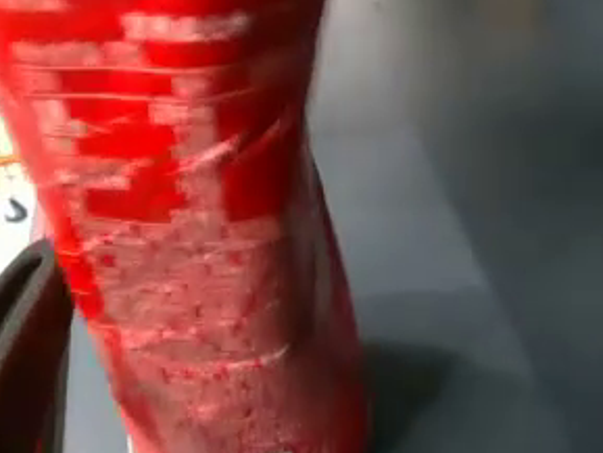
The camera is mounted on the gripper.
In three-dimensional space, how far apart are the spot at pixel (228,57) and the spot at pixel (167,282) (inches)?
They're about 1.5in apart.

From this vantage point, how far off is the spot at pixel (585,36) (inches)?
It's about 13.6in away.

Report the depth value at the spot at pixel (228,57). Use inches.
The camera is 3.2in from the spot at pixel (228,57).

Checking: how far is the spot at pixel (222,312) from my camera right now (inches)?
About 4.3in from the camera.

